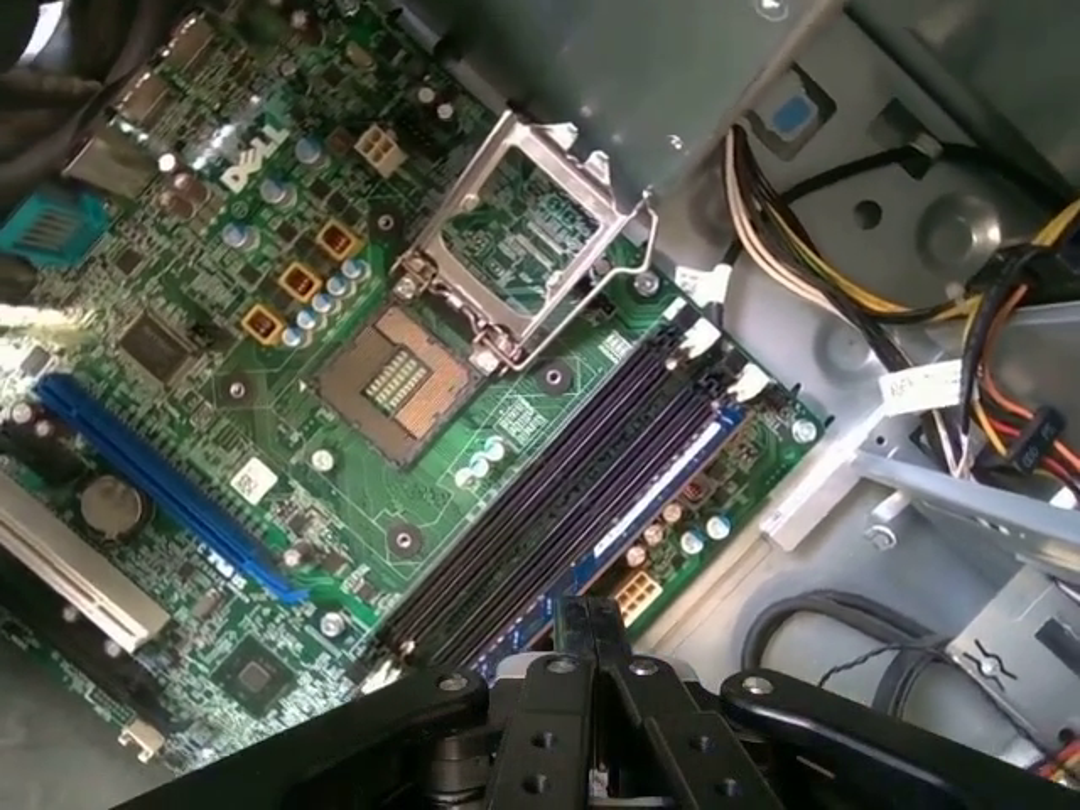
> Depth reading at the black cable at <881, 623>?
230 mm
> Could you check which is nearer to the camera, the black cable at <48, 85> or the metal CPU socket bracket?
The black cable
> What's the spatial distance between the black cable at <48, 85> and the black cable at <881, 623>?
286 mm
